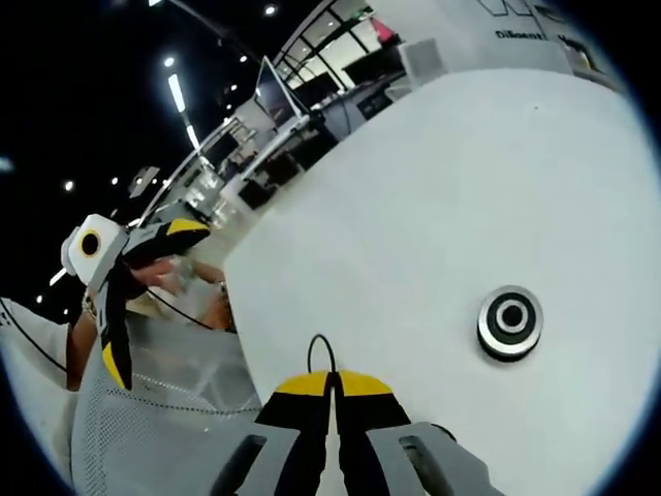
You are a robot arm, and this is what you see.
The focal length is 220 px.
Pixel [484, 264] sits 13.3 cm from the camera.
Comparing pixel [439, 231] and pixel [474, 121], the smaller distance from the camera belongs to pixel [439, 231].
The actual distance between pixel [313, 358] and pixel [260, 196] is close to 364.5 cm.
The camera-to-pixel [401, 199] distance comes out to 23.6 cm.
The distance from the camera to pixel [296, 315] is 21.9 cm.
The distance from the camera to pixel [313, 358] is 17.4 cm.
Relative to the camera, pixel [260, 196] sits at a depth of 340.5 cm.
